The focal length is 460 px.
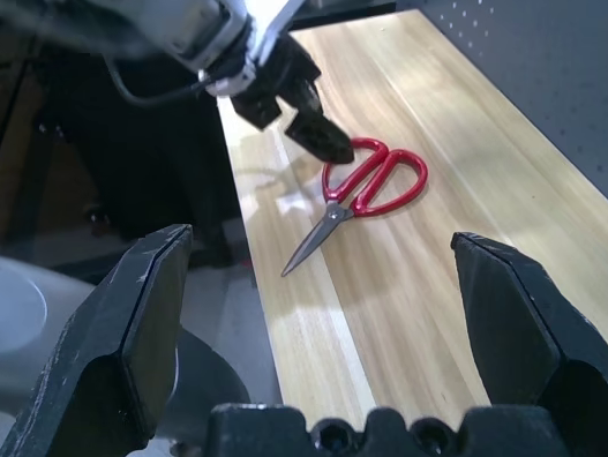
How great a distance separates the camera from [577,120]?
38.4 centimetres

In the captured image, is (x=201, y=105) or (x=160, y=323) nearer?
(x=160, y=323)

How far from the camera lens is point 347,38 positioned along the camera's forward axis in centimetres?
56.7

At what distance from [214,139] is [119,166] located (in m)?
0.203

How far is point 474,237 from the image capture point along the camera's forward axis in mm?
118

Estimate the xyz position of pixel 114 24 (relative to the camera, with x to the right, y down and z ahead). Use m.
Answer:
(-0.111, -0.119, 0.260)

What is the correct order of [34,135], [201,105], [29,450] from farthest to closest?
1. [34,135]
2. [201,105]
3. [29,450]

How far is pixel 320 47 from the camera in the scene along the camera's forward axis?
55.6 cm

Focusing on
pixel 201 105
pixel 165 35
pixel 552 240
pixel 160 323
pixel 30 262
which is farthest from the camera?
pixel 30 262

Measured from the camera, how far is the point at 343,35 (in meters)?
0.575

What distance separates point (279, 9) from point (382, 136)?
180mm

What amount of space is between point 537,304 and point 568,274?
277 millimetres

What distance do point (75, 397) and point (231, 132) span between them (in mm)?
403

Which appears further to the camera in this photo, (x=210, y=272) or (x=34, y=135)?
(x=34, y=135)

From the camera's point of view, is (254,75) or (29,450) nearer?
(29,450)

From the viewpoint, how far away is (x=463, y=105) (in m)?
0.464

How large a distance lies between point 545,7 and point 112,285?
0.433 m

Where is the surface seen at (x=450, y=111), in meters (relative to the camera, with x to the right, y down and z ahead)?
(0.146, -0.117, 0.459)

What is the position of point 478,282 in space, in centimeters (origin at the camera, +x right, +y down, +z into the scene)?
(4.1, 1.3, 10.9)

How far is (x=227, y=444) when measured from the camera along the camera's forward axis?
5.7 cm

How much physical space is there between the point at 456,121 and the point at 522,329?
39.2 centimetres

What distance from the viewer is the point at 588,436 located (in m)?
0.076

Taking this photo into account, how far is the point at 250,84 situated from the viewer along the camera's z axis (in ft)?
1.034
